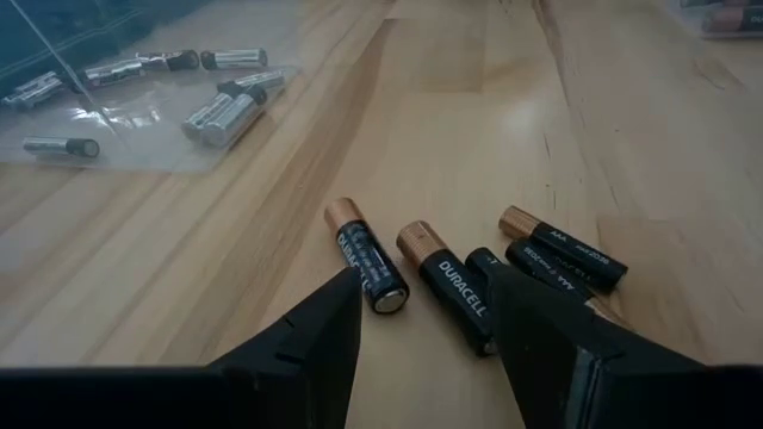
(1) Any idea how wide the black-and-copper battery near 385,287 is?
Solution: 13 mm.
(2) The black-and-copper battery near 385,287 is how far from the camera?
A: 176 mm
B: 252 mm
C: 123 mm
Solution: C
